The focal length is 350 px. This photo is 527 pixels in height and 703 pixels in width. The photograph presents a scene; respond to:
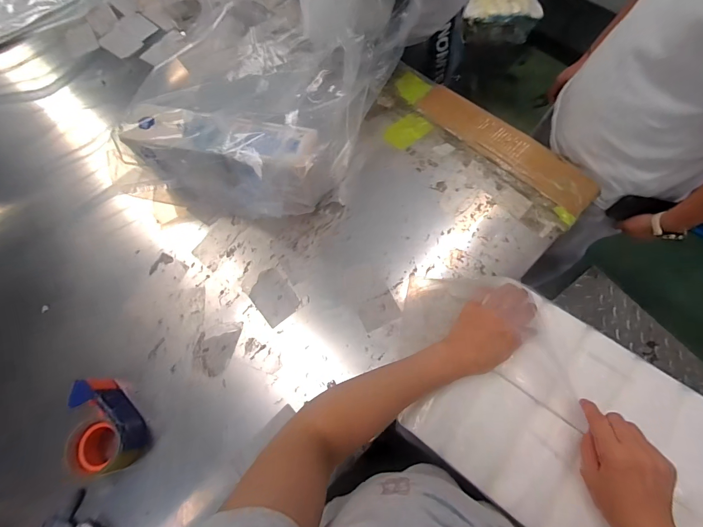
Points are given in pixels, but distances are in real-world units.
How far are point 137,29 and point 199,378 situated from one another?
94.2 centimetres

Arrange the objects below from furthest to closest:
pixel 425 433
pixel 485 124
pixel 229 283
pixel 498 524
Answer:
pixel 485 124
pixel 229 283
pixel 425 433
pixel 498 524

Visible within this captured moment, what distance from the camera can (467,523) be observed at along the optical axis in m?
0.273

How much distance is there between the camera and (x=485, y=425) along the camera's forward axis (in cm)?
43.8

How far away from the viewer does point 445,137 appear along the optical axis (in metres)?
0.791

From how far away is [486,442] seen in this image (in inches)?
17.01

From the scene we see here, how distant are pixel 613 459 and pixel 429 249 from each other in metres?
0.421

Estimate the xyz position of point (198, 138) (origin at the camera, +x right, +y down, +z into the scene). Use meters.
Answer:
(-0.273, -0.223, 0.629)

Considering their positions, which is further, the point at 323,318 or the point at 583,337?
the point at 323,318

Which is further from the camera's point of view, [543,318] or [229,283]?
[229,283]

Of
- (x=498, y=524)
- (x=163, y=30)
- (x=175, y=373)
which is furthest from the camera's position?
(x=163, y=30)

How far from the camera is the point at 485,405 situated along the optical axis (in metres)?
0.447

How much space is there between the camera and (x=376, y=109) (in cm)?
83.8

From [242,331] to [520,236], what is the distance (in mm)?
565

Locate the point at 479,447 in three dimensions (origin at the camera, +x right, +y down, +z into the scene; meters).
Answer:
(0.157, 0.226, 0.431)

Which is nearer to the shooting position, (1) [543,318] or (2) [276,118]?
(1) [543,318]

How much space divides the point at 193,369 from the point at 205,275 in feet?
0.582

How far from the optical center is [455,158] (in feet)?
2.523

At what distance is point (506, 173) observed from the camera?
2.450 feet

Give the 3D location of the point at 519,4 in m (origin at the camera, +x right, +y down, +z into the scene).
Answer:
(0.612, -0.947, 1.282)

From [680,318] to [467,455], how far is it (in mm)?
1344

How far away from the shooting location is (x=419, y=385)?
41.6cm

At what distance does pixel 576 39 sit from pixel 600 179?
57.88 inches
